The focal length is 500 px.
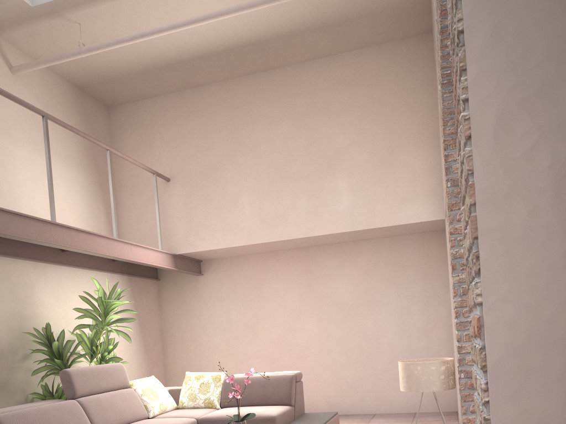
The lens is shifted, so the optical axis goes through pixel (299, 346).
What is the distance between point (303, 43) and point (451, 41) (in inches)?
186

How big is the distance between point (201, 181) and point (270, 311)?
1.86m

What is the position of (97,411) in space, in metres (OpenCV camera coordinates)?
(-1.72, 0.56, 4.24)

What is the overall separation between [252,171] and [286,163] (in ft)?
1.40

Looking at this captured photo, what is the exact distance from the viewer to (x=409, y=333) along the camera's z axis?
248 inches

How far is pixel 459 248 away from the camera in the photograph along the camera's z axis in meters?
3.25

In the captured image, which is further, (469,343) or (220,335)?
(220,335)

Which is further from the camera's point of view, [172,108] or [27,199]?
[172,108]

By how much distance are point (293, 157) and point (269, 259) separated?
4.60 ft

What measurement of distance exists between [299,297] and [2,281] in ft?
11.2

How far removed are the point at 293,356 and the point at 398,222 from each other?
2234 millimetres

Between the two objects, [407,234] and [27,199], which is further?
[407,234]

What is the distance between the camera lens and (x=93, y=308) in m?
5.15

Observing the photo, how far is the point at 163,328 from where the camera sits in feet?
23.8

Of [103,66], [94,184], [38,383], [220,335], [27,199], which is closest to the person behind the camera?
[38,383]

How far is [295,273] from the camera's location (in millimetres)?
6684

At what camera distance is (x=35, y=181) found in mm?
5290

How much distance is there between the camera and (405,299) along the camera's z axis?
6299 mm

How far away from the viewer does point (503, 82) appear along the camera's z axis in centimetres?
111

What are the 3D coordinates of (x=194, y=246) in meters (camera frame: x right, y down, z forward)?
(-1.33, -1.25, 6.32)

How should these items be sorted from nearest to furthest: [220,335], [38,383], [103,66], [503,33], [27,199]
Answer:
[503,33] → [38,383] → [27,199] → [103,66] → [220,335]

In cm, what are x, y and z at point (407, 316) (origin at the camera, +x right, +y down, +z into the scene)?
(135, -37, 630)

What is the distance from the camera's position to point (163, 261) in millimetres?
6108
